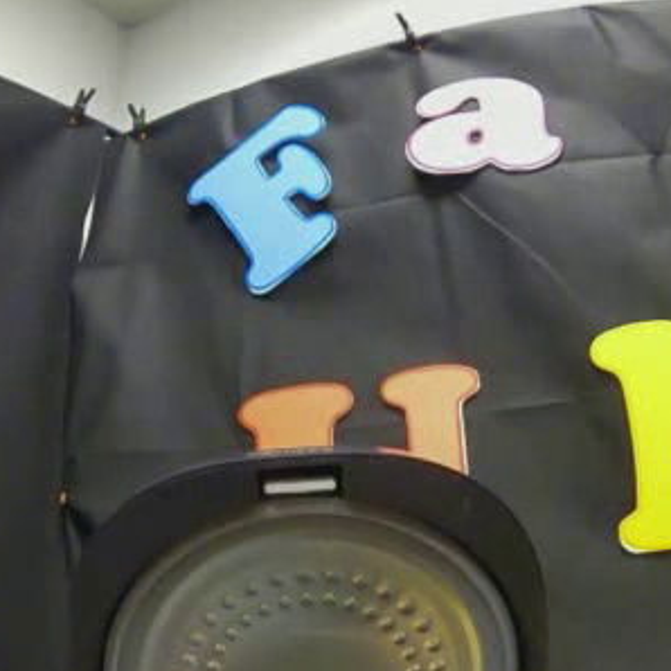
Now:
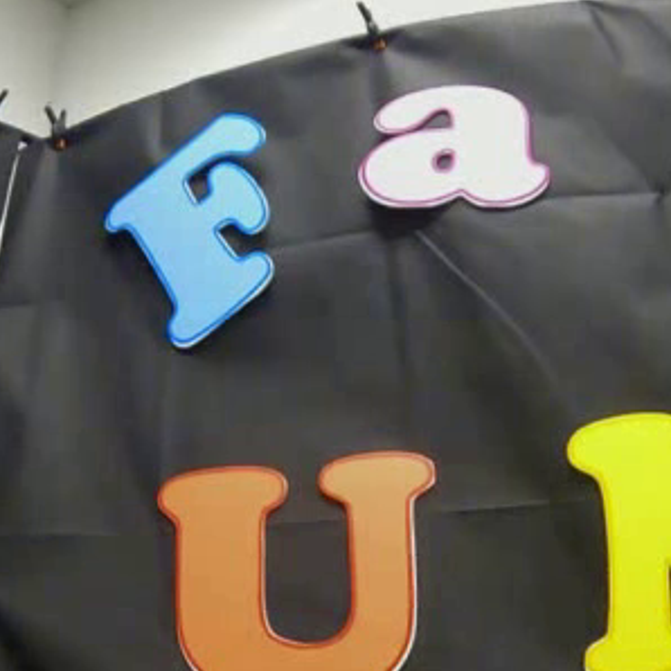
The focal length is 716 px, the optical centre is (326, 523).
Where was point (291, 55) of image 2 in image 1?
[340, 58]
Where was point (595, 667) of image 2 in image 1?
[628, 539]
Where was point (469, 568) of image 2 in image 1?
[513, 458]
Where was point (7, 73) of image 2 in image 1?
[85, 78]
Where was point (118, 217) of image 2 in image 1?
[198, 191]
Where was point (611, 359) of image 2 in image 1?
[623, 283]
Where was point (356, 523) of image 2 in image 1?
[413, 424]
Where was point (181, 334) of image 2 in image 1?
[257, 283]
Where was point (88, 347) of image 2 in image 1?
[175, 299]
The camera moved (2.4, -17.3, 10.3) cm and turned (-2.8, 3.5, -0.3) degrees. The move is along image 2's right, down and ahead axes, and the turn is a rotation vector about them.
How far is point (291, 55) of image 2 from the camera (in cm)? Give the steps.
Match in image 1: (340, 58)
Lens distortion: too large to triangulate
Estimated depth ≈ 80.2 cm
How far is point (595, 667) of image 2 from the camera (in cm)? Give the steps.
Match in image 1: (628, 539)
Lens distortion: too large to triangulate
Estimated depth ≈ 64.4 cm
